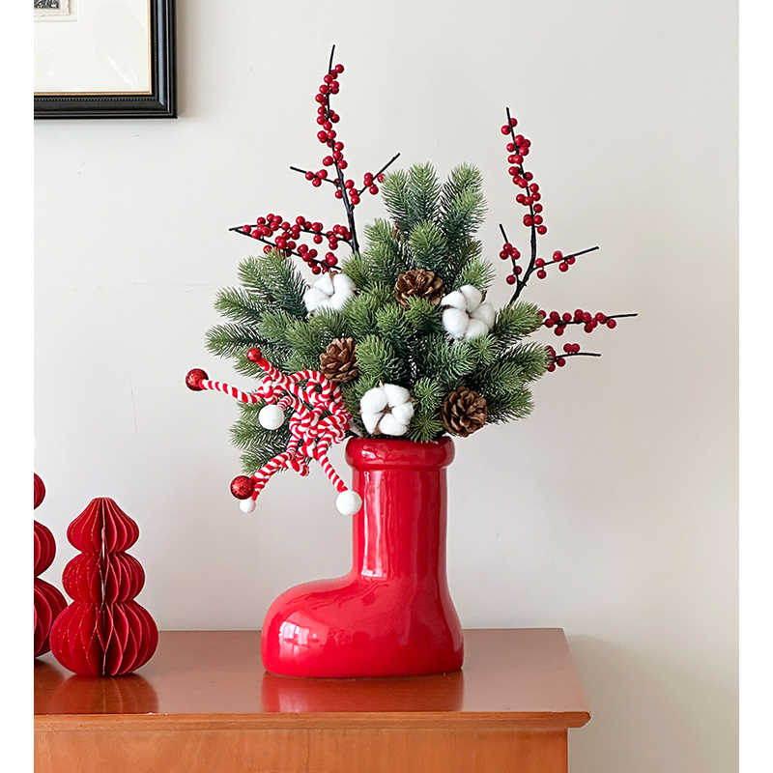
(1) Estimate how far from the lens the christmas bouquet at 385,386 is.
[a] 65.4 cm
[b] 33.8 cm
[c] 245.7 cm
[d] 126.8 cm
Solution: d
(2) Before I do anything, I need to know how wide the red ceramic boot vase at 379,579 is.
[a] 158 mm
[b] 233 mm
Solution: a
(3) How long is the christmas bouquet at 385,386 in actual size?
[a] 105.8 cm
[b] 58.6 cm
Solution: b
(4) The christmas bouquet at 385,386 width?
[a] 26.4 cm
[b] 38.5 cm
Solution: b
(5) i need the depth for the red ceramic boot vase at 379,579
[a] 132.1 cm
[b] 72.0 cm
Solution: a
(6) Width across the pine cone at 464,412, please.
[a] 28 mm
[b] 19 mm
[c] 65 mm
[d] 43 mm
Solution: d
